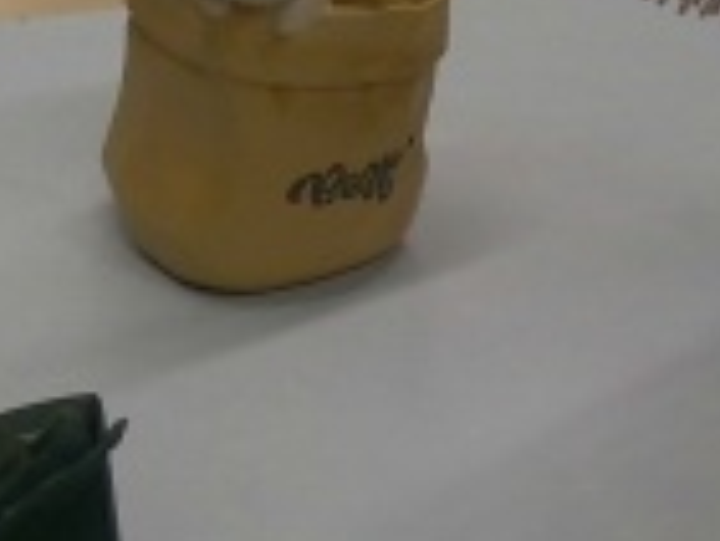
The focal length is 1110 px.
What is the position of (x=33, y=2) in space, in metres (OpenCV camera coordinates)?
(-0.126, -0.105, 0.471)

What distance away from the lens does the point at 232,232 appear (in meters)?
0.281

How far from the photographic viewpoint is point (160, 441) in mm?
249

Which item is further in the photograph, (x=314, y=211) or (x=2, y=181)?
(x=2, y=181)

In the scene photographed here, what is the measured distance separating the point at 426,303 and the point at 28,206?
0.363ft

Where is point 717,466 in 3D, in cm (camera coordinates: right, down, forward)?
(8.9, 4.9, 26.3)

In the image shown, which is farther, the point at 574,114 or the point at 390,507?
the point at 574,114

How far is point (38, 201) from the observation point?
322 mm

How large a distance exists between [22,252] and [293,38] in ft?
0.316

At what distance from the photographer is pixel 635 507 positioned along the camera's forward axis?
0.248 meters

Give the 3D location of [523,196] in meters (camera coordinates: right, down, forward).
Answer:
(0.055, -0.024, 0.365)

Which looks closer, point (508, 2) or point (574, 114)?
point (574, 114)

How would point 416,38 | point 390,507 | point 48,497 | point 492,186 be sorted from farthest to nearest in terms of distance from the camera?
point 492,186
point 416,38
point 390,507
point 48,497

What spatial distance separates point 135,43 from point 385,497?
12.6 centimetres

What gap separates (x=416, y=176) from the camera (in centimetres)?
30.6

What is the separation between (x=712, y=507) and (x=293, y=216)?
125mm

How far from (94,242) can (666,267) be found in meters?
0.168

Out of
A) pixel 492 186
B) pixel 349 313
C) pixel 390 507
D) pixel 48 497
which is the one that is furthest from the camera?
pixel 492 186

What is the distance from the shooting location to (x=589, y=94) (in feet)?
1.457

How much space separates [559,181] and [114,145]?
0.153 meters

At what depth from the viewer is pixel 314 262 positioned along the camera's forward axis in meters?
0.293

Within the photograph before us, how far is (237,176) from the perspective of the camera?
27.4 centimetres

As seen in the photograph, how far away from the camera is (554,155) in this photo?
39.2 centimetres
